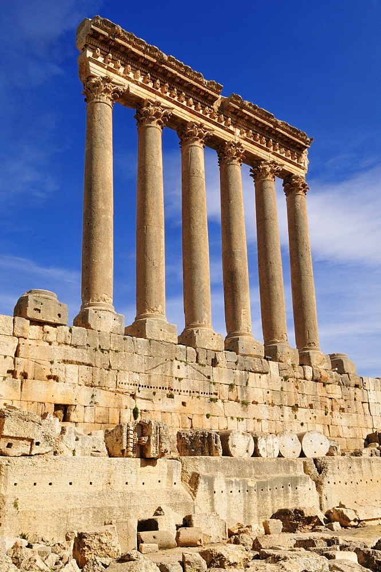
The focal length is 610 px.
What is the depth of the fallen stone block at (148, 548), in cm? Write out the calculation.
Endpoints: (138, 548), (159, 548)
Actual span ≈ 33.4 cm
Span in the image = 159 − 138 = 21 px
Distance from the camera = focal length × actual span / span in the image = 610 × 33.4 / 21 = 970.2 cm
